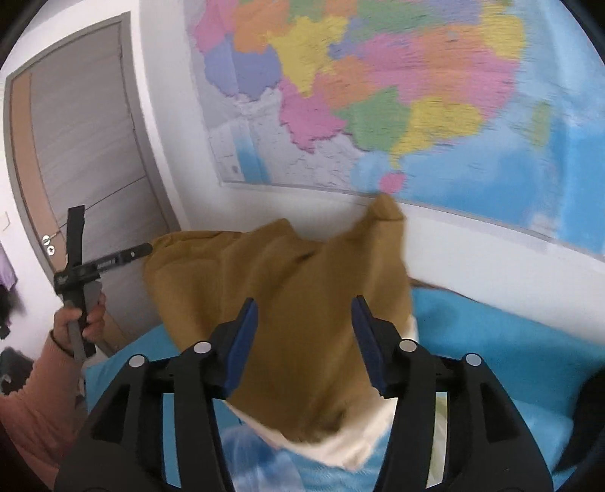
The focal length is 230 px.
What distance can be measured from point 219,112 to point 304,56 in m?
0.279

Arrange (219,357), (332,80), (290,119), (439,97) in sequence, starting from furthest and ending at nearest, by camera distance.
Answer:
(290,119), (332,80), (439,97), (219,357)

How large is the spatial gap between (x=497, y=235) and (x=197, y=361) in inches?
10.24

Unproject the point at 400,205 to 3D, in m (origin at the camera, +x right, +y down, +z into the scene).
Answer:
(0.112, -0.049, 0.250)

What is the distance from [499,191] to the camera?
15.3cm

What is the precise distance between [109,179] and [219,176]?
0.865m

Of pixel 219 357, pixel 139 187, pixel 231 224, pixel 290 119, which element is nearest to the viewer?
pixel 219 357

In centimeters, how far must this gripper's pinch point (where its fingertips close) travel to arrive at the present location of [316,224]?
26.8

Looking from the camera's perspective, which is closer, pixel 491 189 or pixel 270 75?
pixel 491 189

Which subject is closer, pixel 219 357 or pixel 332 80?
pixel 219 357

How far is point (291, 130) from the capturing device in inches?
12.26

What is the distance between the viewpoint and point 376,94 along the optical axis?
19.5cm

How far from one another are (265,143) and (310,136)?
11.4 cm

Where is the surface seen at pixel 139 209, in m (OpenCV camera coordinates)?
(-0.901, -0.213, 1.023)

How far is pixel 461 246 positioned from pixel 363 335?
7.66 inches

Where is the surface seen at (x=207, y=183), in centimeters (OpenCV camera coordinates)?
(-31.0, -20.6, 67.7)

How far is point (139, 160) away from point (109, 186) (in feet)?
0.723

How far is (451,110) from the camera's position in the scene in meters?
0.150

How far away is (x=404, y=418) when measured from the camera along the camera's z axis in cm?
4.5

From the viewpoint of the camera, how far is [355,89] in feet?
0.679

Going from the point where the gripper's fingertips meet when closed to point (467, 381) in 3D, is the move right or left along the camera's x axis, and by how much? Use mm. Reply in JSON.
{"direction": "right", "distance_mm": 53}

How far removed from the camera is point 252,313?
105 millimetres

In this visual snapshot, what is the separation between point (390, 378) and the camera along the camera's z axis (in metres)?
0.065

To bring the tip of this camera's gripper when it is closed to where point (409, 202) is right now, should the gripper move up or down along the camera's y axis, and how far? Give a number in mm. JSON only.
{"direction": "up", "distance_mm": 88}

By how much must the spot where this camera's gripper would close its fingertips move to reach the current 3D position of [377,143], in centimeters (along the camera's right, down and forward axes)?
(8.0, -15.2, 9.9)

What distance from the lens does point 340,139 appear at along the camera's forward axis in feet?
0.859

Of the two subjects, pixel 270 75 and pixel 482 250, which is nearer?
pixel 482 250
